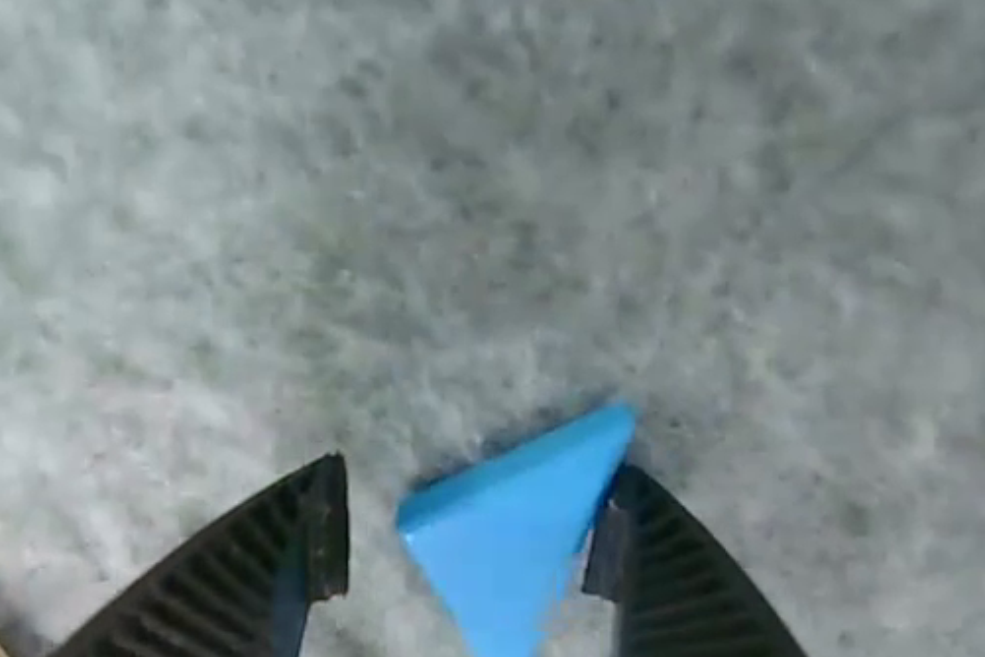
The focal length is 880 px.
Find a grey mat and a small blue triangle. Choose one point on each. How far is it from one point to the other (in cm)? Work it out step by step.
Grey mat: at (65, 111), depth ≈ 10.8 cm
Small blue triangle: at (520, 536), depth ≈ 11.9 cm
Difference across the image ≈ 7.8 cm
Depth difference = 11.9 - 10.8 = 1.1 cm
Distance = sqrt(difference across the image^2 + depth difference^2) = sqrt(7.8^2 + 1.1^2) = 7.9 cm
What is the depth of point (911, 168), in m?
0.11
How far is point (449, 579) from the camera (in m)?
0.12
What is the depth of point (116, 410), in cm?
12.3
